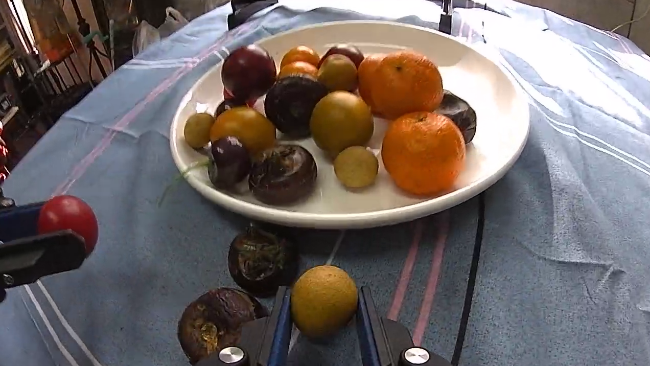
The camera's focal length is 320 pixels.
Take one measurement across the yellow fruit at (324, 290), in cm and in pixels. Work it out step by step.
Actual span ≈ 2.7 cm
Edge pixels: (324, 265), (324, 336)
Span in the image = 336 - 265 = 71 px
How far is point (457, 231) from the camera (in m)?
0.157
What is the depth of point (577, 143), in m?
0.192
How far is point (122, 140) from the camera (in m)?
0.263
